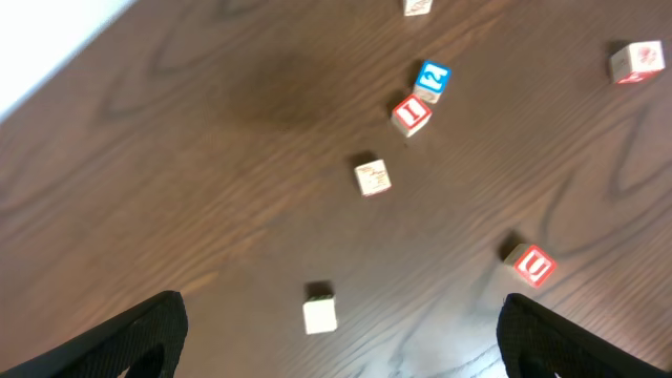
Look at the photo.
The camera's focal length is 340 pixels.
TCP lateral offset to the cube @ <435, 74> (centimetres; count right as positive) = +10.3
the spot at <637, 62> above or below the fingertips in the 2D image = above
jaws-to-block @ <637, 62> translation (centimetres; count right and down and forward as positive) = (+30.5, -3.7, +29.6)
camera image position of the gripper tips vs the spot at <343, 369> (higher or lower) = higher
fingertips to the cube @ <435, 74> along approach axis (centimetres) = 30.9
